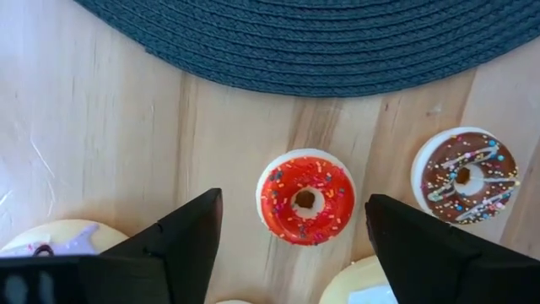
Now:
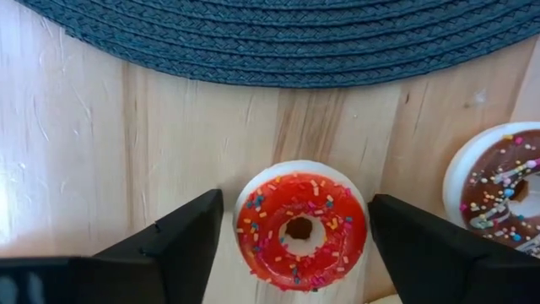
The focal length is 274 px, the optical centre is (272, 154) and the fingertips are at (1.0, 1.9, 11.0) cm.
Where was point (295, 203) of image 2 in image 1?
[304, 177]
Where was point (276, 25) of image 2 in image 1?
[295, 51]
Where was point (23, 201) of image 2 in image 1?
[95, 173]
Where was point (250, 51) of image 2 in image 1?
[276, 69]
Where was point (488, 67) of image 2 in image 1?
[443, 87]
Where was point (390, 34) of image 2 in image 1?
[374, 61]
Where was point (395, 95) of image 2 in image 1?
[377, 104]
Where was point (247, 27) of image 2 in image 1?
[274, 52]
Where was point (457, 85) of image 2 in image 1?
[422, 99]
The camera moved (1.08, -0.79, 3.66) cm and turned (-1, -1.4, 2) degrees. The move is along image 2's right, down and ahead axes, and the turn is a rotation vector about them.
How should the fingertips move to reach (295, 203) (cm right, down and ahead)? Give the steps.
Match in image 1: (304, 177)
Lens distortion: small
With the camera's turn undone = (304, 177) rotated by (1, 1.4, -2) degrees = (311, 171)
Disparity in y = 171 − 203 = -32 px
Pixels from centre = 171 − 154 = 17 px
Depth = (focal length × move down − pixels from centre × move ahead) / disparity = (274 × (-0.79) − 17 × 3.66) / (-32) = (-216.46 − 62.22) / (-32) = -278.68 / (-32) = 8.7 cm
Right of the camera = (x − centre x) × depth / focal length = (295 − 272) × 8.7 / 274 = 0.7 cm
Down from the camera = (y − centre y) × depth / focal length = (203 − 154) × 8.7 / 274 = 1.6 cm
Offset = (right, down, depth) − fingertips = (0.7, 1.6, 8.7) − (1.0, 1.9, 11.0) = (-0.3, -0.3, -2.3) cm
Between the fingers? maybe
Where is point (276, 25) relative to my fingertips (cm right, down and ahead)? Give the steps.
Match in image 1: (295, 51)
Lens distortion: small
With the camera's turn undone = (295, 51) rotated by (1, 1.4, -2) degrees = (298, 44)
Disparity in x = 298 − 276 = 22 px
Pixels from centre = 298 − 272 = 26 px
Depth = (focal length × move right − pixels from centre × move ahead) / disparity = (274 × 1.08 − 26 × 3.66) / 22 = (295.92 − 95.16) / 22 = 200.76 / 22 = 9.1 cm
Right of the camera = (x − centre x) × depth / focal length = (276 − 272) × 9.1 / 274 = 0.1 cm
Down from the camera = (y − centre y) × depth / focal length = (25 − 154) × 9.1 / 274 = -4.3 cm
Offset = (right, down, depth) − fingertips = (0.1, -4.3, 9.1) − (1.0, 1.9, 11.0) = (-0.9, -6.2, -1.9) cm
Between the fingers? no
